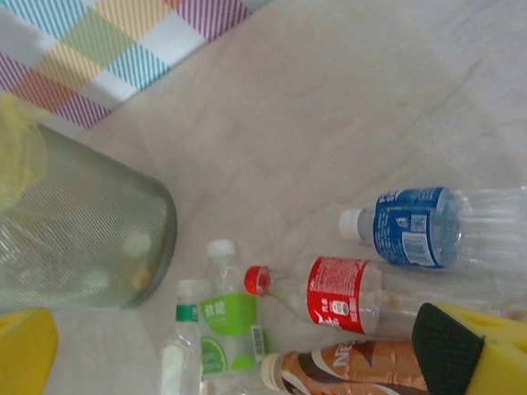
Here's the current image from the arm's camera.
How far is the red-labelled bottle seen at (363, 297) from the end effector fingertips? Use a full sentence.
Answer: The distance from the fingertips to the red-labelled bottle seen at (363, 297) is 0.223 m.
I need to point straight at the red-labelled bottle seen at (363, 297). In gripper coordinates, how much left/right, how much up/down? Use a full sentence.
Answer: To line the gripper up with the red-labelled bottle seen at (363, 297) in its own frame, it should move 0.103 m right and 0.129 m down.
